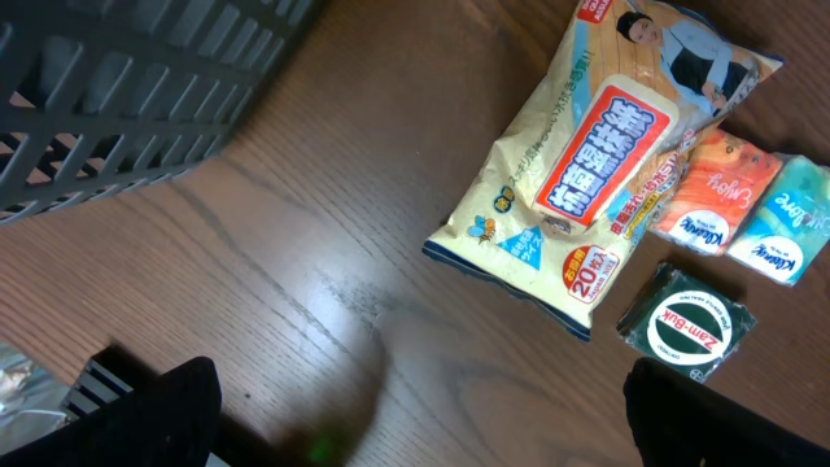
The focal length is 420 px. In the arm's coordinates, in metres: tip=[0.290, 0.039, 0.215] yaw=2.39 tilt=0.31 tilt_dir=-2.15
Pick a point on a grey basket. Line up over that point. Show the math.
Grey basket: pixel (134, 75)
Spot straight below the gripper: (432, 241)
Offset right in the picture ≈ -0.118 m
Offset up in the picture ≈ 0.084 m
Picture right, in the arm's axes = (cos(yaw), sin(yaw)) = (cos(2.39), sin(2.39)) = (-0.731, 0.683)
Picture up, in the arm's axes = (-sin(yaw), cos(yaw)) = (-0.683, -0.731)
Move = offset right · picture right + offset up · picture up = -0.118 · (-0.731, 0.683) + 0.084 · (-0.683, -0.731) = (0.029, -0.142) m
Goal = tip + move = (0.290, 0.039) + (0.029, -0.142) = (0.319, -0.103) m
Length of the move = √(0.029² + (-0.142)²) = 0.145 m
Lined up before moving (within 0.02 m)? 0.145 ≥ 0.02, so no
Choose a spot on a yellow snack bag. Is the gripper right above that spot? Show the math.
Yellow snack bag: pixel (646, 78)
Spot straight below the gripper: (432, 241)
Offset right in the picture ≈ 0.121 m
Offset up in the picture ≈ 0.102 m
Picture right, in the arm's axes = (cos(yaw), sin(yaw)) = (cos(2.39), sin(2.39)) = (-0.731, 0.683)
Picture up, in the arm's axes = (-sin(yaw), cos(yaw)) = (-0.683, -0.731)
Move = offset right · picture right + offset up · picture up = 0.121 · (-0.731, 0.683) + 0.102 · (-0.683, -0.731) = (-0.158, 0.008) m
Goal = tip + move = (0.290, 0.039) + (-0.158, 0.008) = (0.132, 0.047) m
Length of the move = √((-0.158)² + 0.008²) = 0.158 m
Lined up (within 0.02 m)? 0.158 ≥ 0.02, so no
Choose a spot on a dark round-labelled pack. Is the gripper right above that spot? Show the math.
Dark round-labelled pack: pixel (684, 324)
Spot straight below the gripper: (432, 241)
Offset right in the picture ≈ 0.174 m
Offset up in the picture ≈ -0.055 m
Picture right, in the arm's axes = (cos(yaw), sin(yaw)) = (cos(2.39), sin(2.39)) = (-0.731, 0.683)
Picture up, in the arm's axes = (-sin(yaw), cos(yaw)) = (-0.683, -0.731)
Move = offset right · picture right + offset up · picture up = 0.174 · (-0.731, 0.683) + (-0.055) · (-0.683, -0.731) = (-0.090, 0.159) m
Goal = tip + move = (0.290, 0.039) + (-0.090, 0.159) = (0.200, 0.198) m
Length of the move = √((-0.090)² + 0.159²) = 0.183 m
Lined up (within 0.02 m)? 0.183 ≥ 0.02, so no
